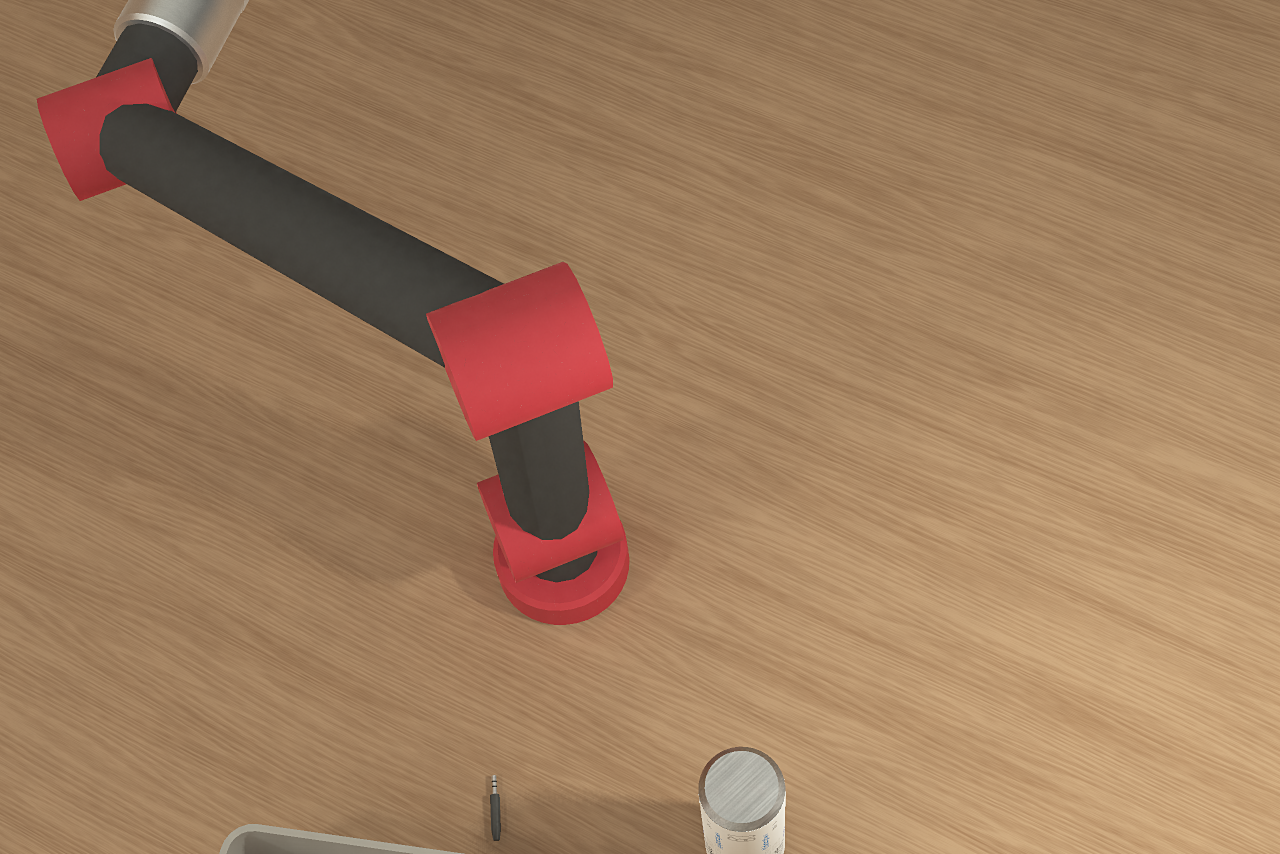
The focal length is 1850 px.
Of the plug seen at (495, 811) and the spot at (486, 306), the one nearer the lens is the spot at (486, 306).
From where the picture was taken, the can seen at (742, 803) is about 1.1 m away.
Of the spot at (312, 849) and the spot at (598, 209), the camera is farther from the spot at (598, 209).
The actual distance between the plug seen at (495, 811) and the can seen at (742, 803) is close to 0.2 m.
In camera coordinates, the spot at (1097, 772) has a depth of 1.3 m.
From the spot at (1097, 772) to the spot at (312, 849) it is 0.5 m.
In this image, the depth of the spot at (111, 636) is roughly 1.3 m.
